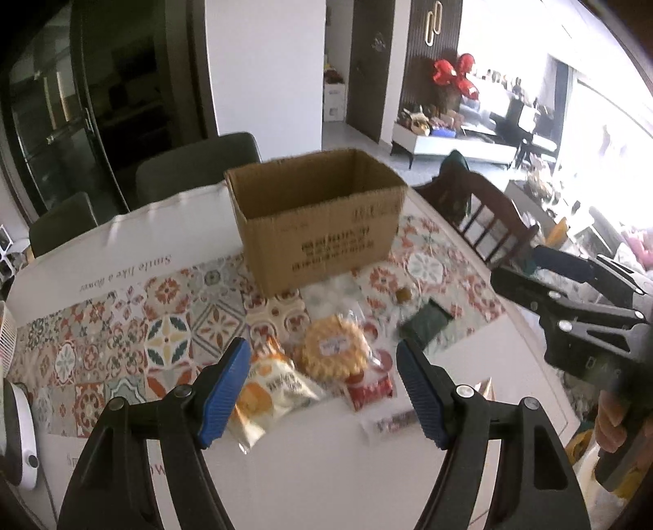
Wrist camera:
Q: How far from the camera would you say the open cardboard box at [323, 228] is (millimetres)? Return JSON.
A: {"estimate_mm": 312}
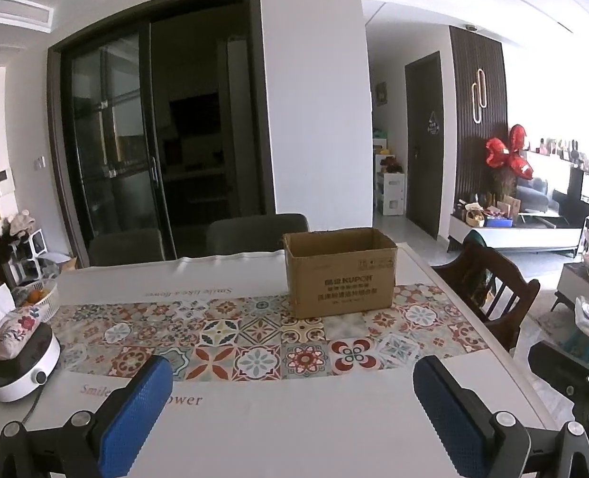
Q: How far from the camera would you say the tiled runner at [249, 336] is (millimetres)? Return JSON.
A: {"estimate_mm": 579}
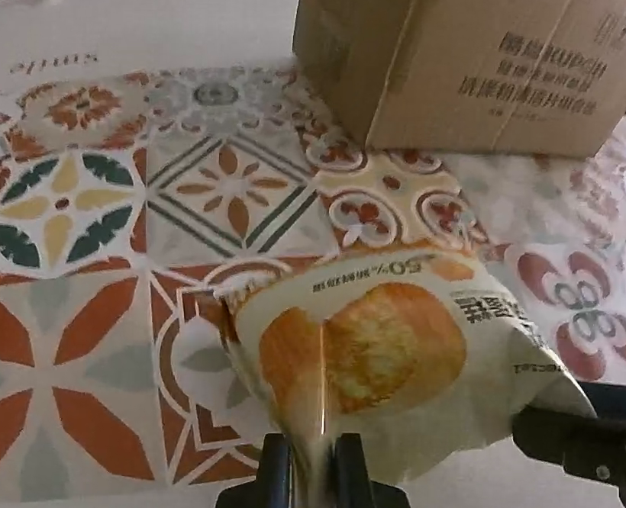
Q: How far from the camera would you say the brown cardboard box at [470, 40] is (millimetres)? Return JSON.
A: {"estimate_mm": 228}
